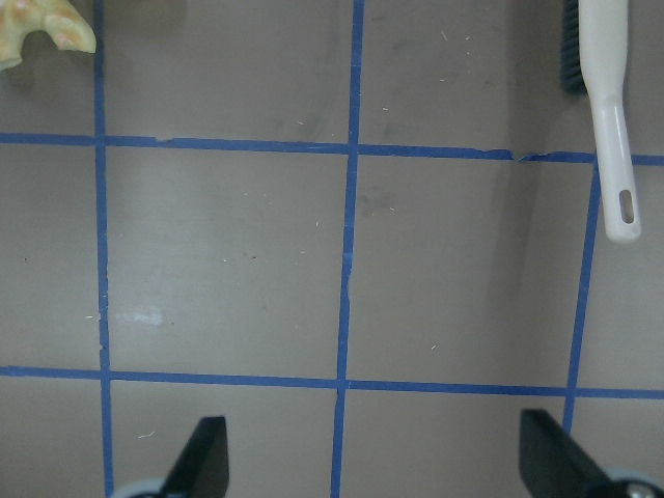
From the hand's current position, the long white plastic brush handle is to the right.
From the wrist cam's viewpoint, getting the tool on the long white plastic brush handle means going up.
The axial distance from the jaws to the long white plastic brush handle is 25.7 cm.
